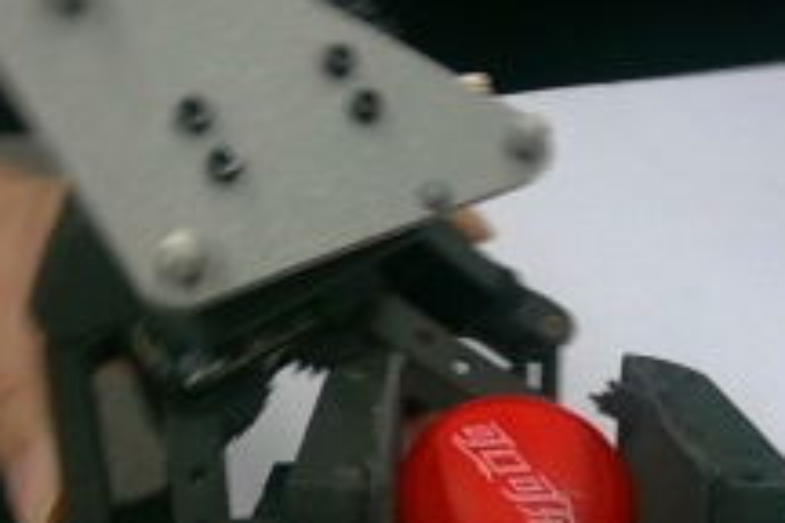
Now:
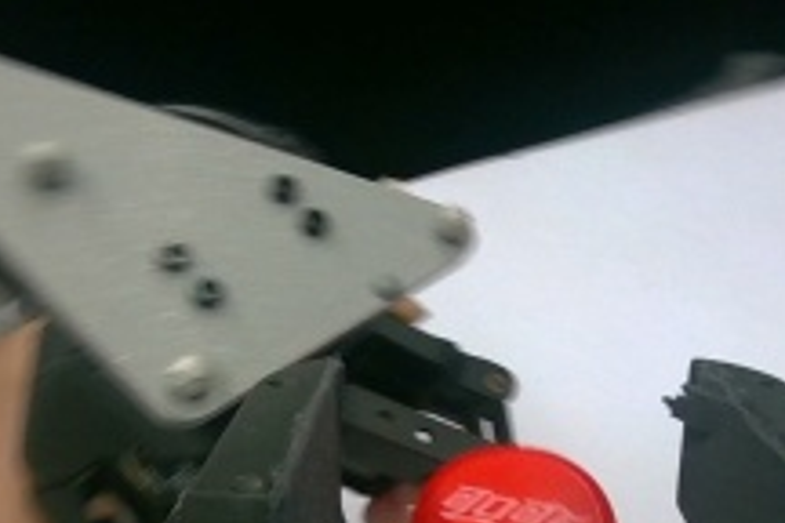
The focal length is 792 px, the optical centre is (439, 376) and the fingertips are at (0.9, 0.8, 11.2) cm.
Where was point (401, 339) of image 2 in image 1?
[457, 258]
